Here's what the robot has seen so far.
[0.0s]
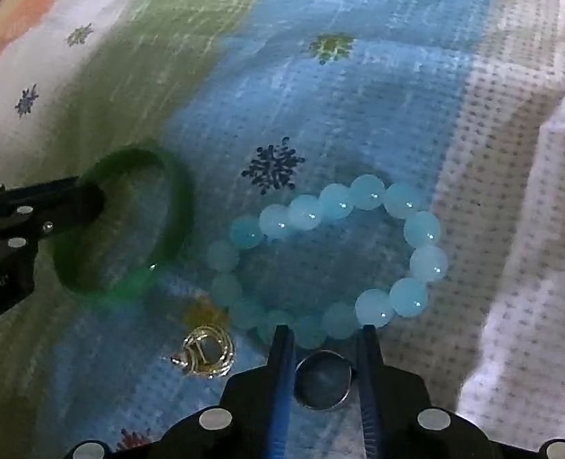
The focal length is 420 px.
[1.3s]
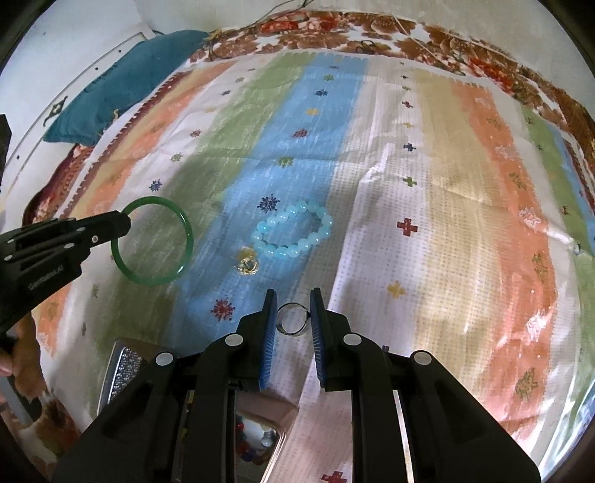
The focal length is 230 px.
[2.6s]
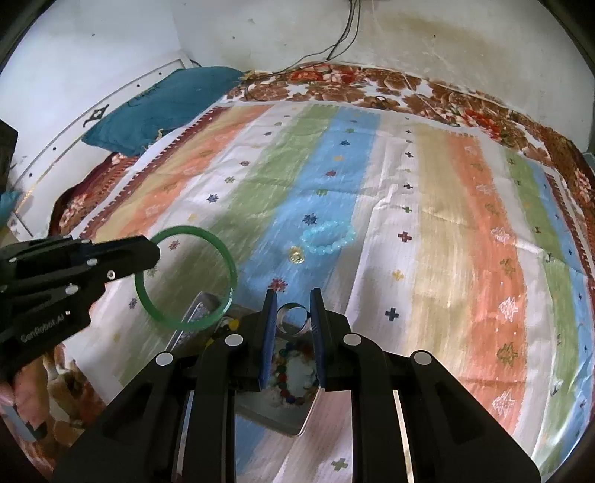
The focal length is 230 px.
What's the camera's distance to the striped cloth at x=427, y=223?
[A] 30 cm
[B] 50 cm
A
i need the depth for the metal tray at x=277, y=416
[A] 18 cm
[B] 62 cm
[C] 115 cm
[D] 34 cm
A
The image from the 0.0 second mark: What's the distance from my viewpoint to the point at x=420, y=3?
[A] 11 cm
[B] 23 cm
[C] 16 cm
C
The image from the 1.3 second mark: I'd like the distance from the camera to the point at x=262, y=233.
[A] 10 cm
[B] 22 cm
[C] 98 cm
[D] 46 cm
B
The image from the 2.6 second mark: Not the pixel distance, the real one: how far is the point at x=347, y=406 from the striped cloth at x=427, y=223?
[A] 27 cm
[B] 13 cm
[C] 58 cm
A
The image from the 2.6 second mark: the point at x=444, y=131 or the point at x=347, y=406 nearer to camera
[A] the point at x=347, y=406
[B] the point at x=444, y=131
A
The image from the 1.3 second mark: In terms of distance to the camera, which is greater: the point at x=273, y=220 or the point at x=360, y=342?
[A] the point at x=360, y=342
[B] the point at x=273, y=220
B
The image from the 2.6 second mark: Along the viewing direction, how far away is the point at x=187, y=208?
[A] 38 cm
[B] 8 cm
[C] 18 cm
A
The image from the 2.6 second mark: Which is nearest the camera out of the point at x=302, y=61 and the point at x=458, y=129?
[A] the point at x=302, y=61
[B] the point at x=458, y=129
B
